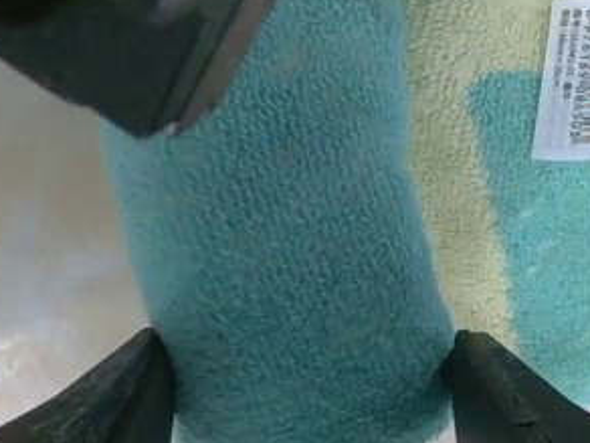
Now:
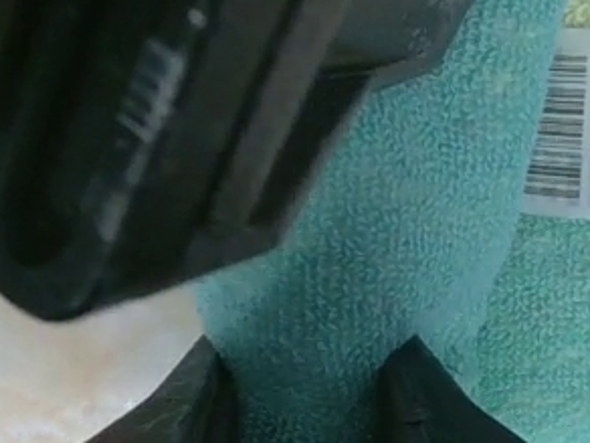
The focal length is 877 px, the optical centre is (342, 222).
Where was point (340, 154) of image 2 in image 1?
moved
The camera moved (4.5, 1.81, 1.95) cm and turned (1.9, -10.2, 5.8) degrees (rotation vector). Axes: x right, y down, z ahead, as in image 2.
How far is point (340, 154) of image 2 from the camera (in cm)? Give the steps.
Match in image 1: it moved, so can't triangulate
Estimated depth ≈ 11.3 cm
